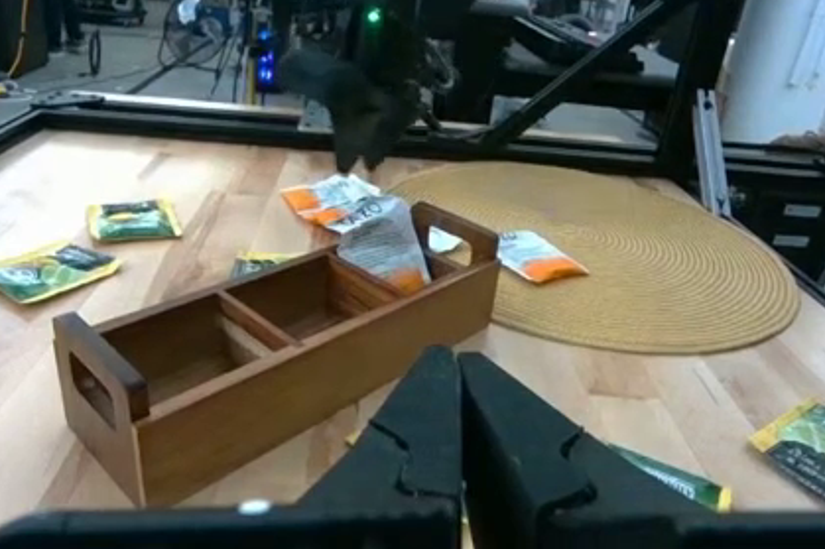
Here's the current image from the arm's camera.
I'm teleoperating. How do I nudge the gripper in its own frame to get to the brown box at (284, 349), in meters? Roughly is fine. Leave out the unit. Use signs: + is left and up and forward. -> (0.07, -0.08, 0.17)
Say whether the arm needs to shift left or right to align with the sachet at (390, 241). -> left
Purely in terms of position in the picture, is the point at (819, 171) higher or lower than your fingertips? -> higher
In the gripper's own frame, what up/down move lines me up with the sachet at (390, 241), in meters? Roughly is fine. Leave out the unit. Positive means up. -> -0.06
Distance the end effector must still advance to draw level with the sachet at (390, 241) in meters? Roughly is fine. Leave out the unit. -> 0.28
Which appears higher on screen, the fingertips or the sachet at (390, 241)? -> the sachet at (390, 241)
